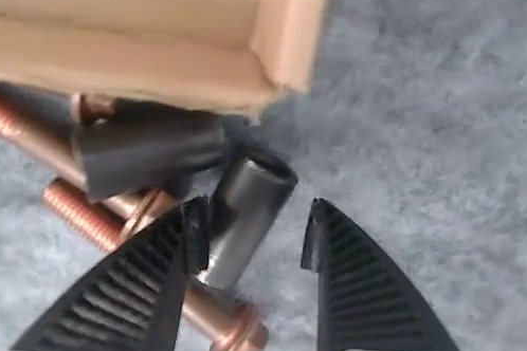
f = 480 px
Q1. Hey, how wide's the black sleeve @ x=151, y=155? I need it in centimetres. Answer in JSON.
A1. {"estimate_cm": 1.7}

Q2. depth of the black sleeve @ x=151, y=155
I need it in centimetres. Answer in JSON.
A2. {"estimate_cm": 11.5}

Q3. In the real world, how long is the black sleeve @ x=151, y=155? I need it in centimetres. Answer in JSON.
A3. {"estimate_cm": 3.4}

Q4. Find the real distance, not the image one, between the black sleeve @ x=151, y=155 and the grey sleeve @ x=246, y=198. I need it in centimetres. Answer in JSON.
A4. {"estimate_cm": 2.5}

